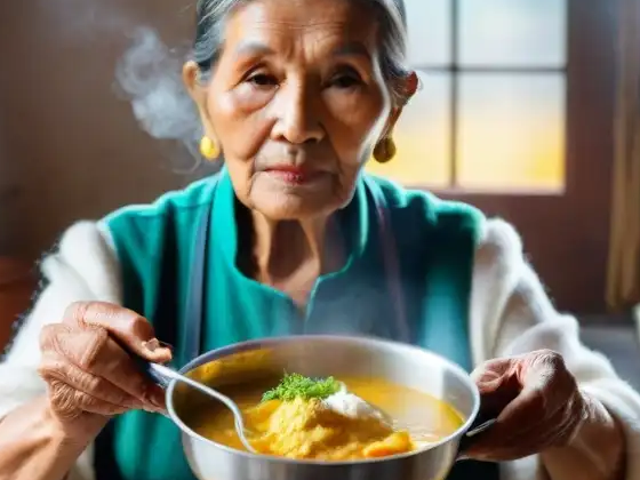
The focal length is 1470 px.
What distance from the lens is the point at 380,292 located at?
2184 mm

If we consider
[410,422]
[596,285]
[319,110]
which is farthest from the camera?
[596,285]

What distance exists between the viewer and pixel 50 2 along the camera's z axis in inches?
132

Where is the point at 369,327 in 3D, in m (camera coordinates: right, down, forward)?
(0.07, 0.13, 2.18)

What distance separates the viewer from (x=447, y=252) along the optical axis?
2.20 metres

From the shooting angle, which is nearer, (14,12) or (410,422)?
(410,422)

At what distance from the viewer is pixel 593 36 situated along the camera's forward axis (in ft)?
11.7

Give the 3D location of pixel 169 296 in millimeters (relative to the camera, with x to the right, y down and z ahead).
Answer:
(-222, 83, 2173)

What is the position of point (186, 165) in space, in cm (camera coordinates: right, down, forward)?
(-31, -17, 340)

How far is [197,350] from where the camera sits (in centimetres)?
214

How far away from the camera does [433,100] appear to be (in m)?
3.65

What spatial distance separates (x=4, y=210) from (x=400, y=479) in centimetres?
225

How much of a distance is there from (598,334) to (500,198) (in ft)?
1.33

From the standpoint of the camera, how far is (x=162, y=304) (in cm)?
216

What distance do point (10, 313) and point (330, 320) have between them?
1.24 meters

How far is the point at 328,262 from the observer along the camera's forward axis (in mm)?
2193

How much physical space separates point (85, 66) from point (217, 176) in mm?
1234

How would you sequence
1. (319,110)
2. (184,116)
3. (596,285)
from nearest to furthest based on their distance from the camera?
(319,110)
(184,116)
(596,285)

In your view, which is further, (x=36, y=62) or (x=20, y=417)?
(x=36, y=62)

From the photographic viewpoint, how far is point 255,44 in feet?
6.31

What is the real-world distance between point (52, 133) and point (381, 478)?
220cm

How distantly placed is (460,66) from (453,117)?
0.12 m

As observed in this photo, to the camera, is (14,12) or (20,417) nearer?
(20,417)
